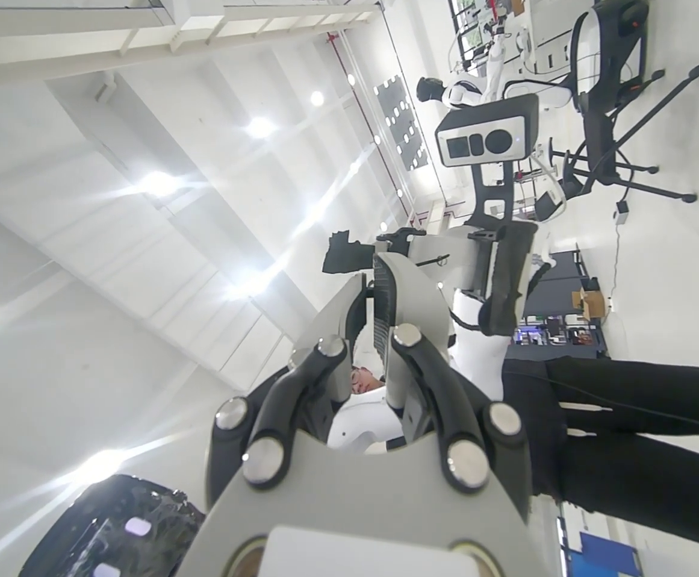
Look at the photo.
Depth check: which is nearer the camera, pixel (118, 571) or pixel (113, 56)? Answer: pixel (118, 571)
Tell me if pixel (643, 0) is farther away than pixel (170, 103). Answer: no
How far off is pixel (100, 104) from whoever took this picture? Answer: about 2.72 m
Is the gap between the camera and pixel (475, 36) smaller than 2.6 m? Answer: no
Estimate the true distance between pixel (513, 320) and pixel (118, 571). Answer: about 0.64 m
